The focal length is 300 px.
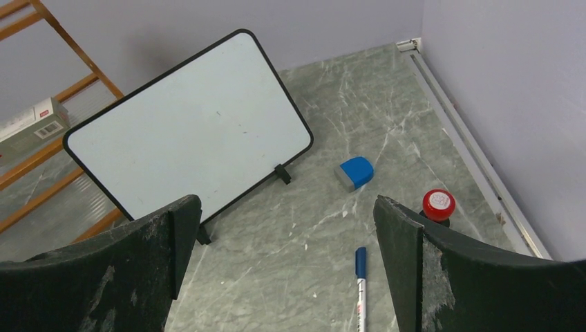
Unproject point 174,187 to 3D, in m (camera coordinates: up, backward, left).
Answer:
(-0.033, -0.436, 0.181)

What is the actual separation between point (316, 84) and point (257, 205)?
29.6cm

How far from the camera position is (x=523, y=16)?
0.353 metres

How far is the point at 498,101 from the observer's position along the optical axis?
1.431 feet

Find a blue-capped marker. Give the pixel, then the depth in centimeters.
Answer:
(360,291), 37.4 centimeters

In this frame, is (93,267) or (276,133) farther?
(276,133)

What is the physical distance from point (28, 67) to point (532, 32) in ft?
2.866

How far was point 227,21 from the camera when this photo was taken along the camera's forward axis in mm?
589

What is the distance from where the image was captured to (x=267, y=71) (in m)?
0.452

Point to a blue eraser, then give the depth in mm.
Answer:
(354, 173), 460 mm

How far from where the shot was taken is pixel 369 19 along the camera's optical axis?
617mm

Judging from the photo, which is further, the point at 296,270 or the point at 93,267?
the point at 296,270

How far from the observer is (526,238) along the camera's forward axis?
0.387 m

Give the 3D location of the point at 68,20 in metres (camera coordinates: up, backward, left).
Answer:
(0.268, -0.552, 0.429)

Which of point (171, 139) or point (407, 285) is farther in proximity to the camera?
point (171, 139)

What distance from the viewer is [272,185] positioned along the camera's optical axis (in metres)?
0.505

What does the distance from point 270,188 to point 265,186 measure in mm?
12

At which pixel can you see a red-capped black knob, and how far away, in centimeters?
(437, 203), 34.8 centimeters

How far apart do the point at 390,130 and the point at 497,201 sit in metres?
0.194

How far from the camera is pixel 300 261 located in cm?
41.9
